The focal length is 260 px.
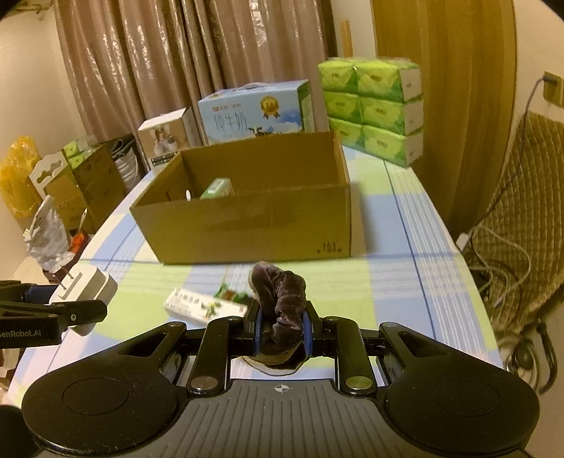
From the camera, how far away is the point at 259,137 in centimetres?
48.1

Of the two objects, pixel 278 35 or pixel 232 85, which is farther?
pixel 232 85

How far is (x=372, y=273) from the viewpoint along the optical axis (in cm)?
36.7

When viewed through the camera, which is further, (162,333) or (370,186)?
(370,186)

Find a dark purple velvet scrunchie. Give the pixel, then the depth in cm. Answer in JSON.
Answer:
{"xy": [280, 299], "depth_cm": 12.3}

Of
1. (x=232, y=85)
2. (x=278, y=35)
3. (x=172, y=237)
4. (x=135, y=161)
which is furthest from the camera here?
(x=135, y=161)

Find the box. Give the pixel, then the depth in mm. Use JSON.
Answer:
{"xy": [246, 226], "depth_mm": 364}

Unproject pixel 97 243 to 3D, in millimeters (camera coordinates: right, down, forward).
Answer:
(-455, -3, 543)

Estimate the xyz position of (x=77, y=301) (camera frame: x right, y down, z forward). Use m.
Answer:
(-0.169, 0.047, 0.168)

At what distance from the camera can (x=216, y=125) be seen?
0.627 metres

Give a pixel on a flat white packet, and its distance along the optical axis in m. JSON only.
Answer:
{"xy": [201, 305], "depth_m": 0.338}

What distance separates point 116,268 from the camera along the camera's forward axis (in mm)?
462

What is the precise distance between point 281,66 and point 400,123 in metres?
1.038

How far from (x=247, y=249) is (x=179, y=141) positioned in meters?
0.414

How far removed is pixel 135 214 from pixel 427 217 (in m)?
0.504

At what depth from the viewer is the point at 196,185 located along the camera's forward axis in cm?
56.7

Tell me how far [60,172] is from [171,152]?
1042mm

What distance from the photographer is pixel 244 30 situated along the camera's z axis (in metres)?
1.078

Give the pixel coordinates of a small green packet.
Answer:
(216, 189)

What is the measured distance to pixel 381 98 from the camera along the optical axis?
0.499 meters

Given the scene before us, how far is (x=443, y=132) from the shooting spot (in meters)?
0.634
